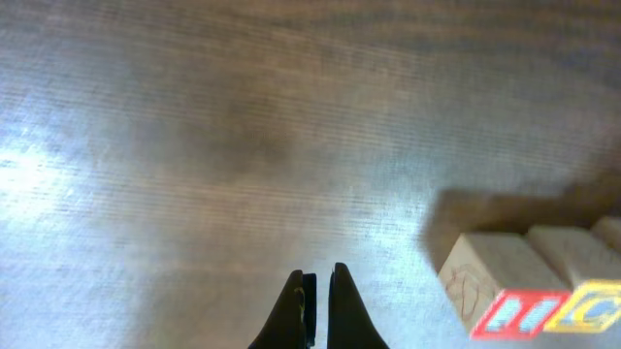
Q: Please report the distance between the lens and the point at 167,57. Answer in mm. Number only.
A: 85
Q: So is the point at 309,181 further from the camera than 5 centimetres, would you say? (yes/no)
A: yes
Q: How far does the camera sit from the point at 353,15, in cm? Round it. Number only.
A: 8
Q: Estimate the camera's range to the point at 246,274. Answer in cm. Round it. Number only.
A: 13
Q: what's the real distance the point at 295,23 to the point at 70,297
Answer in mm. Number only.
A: 144
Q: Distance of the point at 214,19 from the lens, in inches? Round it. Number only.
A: 3
